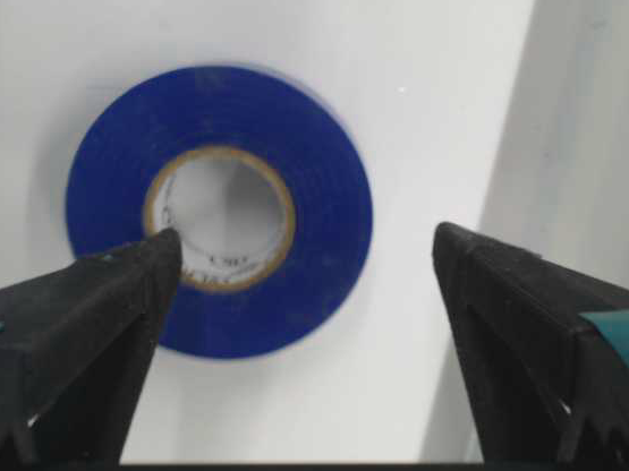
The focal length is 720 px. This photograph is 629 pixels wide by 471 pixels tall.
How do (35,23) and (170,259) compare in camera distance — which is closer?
(170,259)

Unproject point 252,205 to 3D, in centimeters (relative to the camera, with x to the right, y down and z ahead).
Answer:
(-1.7, -0.8, 19.4)

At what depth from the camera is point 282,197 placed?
17.9cm

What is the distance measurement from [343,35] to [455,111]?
0.036 metres

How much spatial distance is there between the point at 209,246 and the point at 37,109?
0.062m

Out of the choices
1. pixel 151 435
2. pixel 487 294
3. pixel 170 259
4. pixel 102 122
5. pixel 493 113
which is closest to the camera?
pixel 487 294

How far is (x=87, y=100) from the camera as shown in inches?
7.73

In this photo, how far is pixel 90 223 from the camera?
0.594ft

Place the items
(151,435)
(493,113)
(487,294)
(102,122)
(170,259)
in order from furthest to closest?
(151,435), (493,113), (102,122), (170,259), (487,294)

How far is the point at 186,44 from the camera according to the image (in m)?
0.192

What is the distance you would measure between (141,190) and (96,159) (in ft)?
0.044

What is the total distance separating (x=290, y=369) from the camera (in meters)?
0.218

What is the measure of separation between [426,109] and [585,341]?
11.9 cm

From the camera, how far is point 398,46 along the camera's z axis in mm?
192

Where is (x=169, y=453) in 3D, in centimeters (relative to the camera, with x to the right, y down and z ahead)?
(-4.5, 6.8, 22.6)

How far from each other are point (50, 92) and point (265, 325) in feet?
0.287

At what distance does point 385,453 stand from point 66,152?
13.2 centimetres

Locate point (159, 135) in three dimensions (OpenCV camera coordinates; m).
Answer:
(-0.038, -0.025, 0.176)

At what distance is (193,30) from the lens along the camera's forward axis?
0.191 metres

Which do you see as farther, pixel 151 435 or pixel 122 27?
pixel 151 435

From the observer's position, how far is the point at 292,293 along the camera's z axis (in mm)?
187

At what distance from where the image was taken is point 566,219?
0.641 ft

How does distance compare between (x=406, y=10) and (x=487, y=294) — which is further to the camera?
(x=406, y=10)
